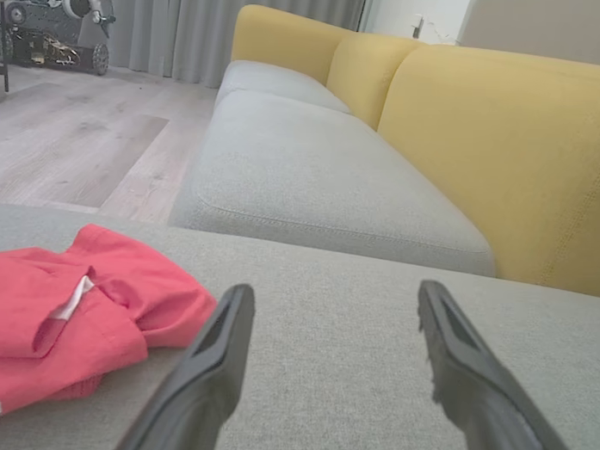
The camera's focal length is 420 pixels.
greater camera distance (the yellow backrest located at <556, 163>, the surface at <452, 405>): the yellow backrest located at <556, 163>
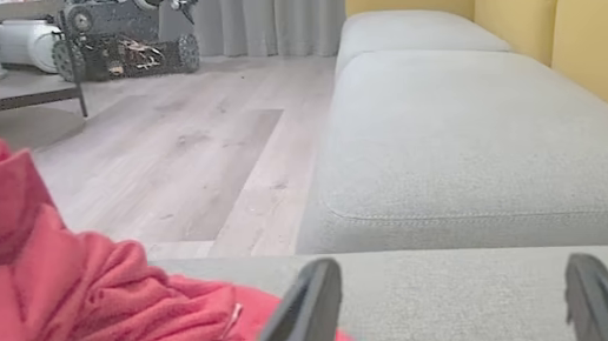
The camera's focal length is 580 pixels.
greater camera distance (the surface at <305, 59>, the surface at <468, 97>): the surface at <305, 59>
